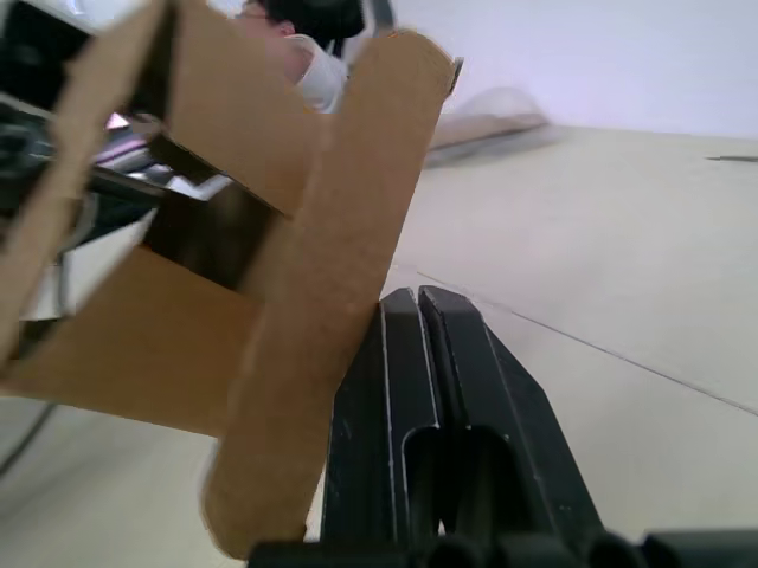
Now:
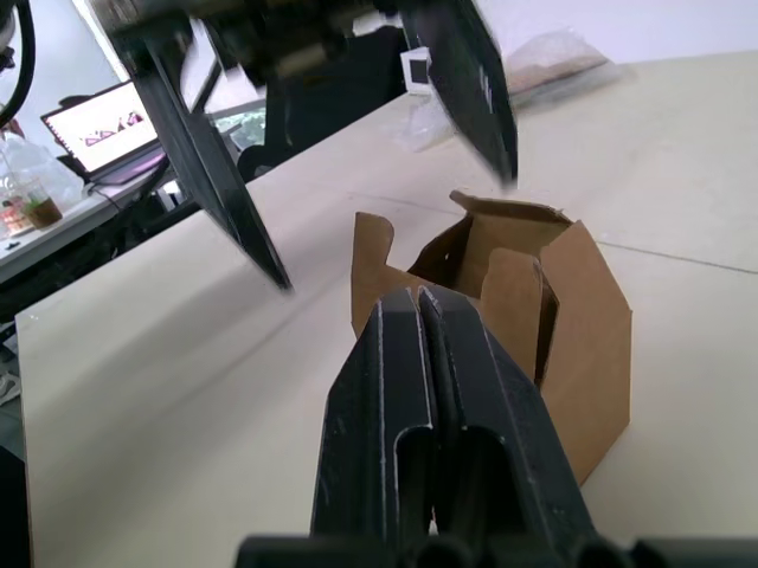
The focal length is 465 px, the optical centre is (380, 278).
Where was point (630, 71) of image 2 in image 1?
[569, 134]
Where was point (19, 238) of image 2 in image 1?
out of view
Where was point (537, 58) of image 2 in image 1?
[492, 109]
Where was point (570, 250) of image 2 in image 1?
hidden
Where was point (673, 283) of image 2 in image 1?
[542, 347]
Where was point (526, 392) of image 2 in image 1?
on the gripper
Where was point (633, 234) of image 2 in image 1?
[524, 296]
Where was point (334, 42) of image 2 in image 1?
moved
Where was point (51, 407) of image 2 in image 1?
out of view
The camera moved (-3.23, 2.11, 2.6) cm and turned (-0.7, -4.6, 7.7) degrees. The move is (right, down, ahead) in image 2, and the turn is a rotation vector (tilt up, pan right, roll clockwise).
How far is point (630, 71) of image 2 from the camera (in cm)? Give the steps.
In image 1: (569, 134)
Lens distortion: small
Without the rotation = (569, 134) rotated by (0.7, 4.6, -7.7) degrees = (592, 95)
Disparity in x = 592 - 630 = -38 px
Pixels from centre = 592 - 380 = 212 px
Depth = (focal length × move right - pixels from centre × move ahead) / disparity = (465 × (-3.23) - 212 × 2.6) / (-38) = (-1501.95 - 551.2) / (-38) = -2053.15 / (-38) = 54.0 cm
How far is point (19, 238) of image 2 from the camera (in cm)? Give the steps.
In image 1: out of view, so can't triangulate
Depth by eye ≈ 101.8 cm
